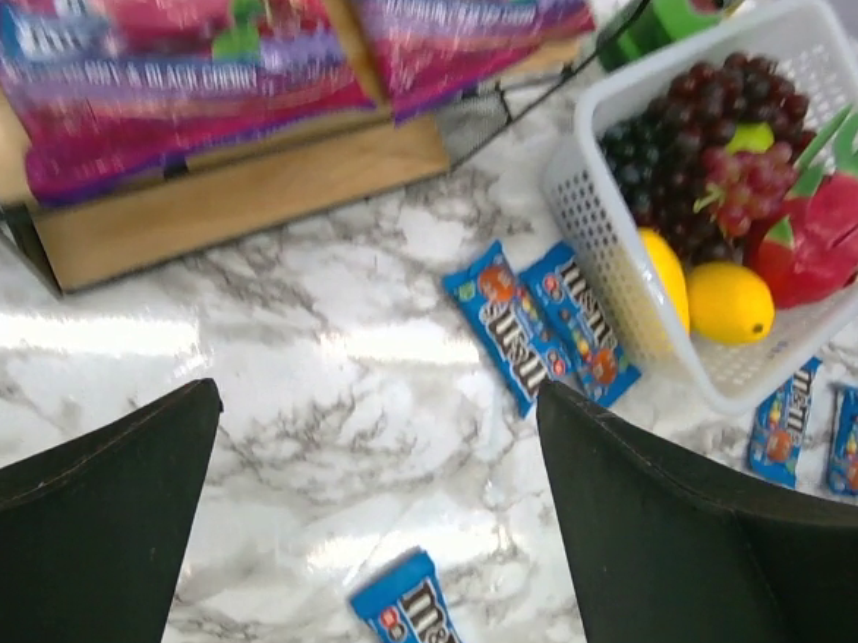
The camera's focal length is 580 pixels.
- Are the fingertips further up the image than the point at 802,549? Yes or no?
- Yes.
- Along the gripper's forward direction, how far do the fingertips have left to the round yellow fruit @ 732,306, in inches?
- Close to 9 inches.
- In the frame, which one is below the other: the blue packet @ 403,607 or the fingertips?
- The blue packet @ 403,607 appears below the fingertips in the frame.
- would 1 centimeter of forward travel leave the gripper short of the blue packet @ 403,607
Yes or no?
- Yes
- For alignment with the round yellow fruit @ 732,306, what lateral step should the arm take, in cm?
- Roughly 27 centimeters right for the round yellow fruit @ 732,306.
